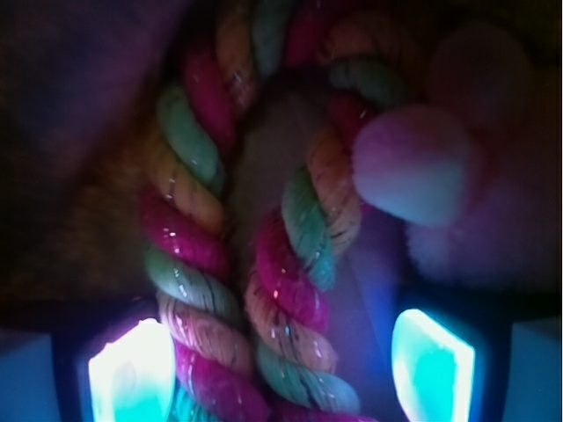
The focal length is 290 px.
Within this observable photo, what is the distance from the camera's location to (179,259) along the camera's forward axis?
78 millimetres

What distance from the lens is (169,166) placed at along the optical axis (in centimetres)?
7.7

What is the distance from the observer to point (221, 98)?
7.4cm

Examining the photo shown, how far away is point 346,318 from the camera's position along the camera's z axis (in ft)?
0.283

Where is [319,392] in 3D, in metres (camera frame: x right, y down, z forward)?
(0.014, 0.047, 0.074)

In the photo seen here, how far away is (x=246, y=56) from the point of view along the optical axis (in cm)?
7.2

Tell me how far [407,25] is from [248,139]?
0.049 meters

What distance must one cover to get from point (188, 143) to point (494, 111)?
0.077 m

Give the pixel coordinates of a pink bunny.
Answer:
(439, 175)

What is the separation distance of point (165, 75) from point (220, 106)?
0.77 inches

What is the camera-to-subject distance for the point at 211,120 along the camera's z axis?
7.5 centimetres

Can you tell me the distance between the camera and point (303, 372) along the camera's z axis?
0.074 m

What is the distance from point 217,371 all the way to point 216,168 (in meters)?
0.054

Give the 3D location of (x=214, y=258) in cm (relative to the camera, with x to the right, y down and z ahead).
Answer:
(-1.4, 1.2, 7.9)

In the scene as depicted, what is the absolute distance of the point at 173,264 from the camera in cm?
7.8
